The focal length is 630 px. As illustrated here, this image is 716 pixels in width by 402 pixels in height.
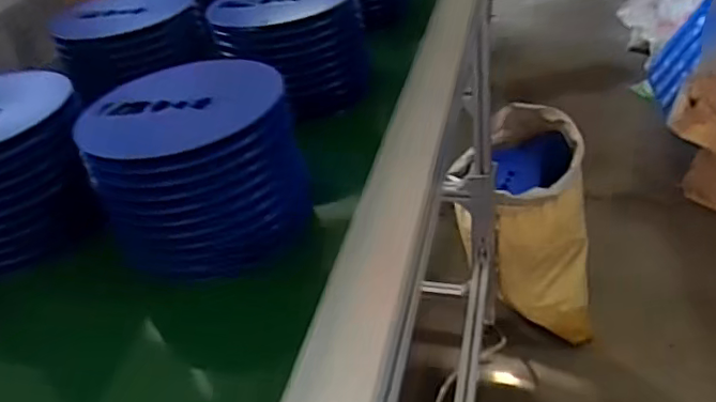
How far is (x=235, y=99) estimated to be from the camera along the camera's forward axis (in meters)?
0.524

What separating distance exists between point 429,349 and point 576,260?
500 millimetres

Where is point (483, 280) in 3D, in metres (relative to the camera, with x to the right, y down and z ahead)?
(0.321, 0.205, 1.621)

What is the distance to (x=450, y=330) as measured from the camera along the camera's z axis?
6.079 ft

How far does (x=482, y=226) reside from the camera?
1622 mm

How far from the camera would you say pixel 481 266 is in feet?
5.365

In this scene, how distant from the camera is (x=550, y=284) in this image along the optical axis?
176.3 cm

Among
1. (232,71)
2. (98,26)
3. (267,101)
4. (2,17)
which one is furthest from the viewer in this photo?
(2,17)

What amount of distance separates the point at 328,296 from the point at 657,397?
1.586 metres

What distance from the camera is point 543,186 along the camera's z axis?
1625mm

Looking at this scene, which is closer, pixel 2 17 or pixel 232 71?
pixel 232 71

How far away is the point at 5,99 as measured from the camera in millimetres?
590

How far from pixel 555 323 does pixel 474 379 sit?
541 mm

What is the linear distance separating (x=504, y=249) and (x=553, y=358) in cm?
35.1

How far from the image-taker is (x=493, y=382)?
179.7 centimetres

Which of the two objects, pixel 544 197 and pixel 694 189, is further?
pixel 694 189

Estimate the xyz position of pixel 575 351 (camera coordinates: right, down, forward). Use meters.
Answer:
(0.631, 0.437, 1.833)

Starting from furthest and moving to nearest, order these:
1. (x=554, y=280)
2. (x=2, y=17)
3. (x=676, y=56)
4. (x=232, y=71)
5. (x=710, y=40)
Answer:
1. (x=676, y=56)
2. (x=710, y=40)
3. (x=554, y=280)
4. (x=2, y=17)
5. (x=232, y=71)

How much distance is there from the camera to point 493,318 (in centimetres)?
185.3

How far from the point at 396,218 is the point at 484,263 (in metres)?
1.160

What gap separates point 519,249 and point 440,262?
1.696 ft

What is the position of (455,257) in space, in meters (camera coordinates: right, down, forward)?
(0.341, 0.197, 2.212)

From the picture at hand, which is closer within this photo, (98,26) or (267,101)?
(267,101)
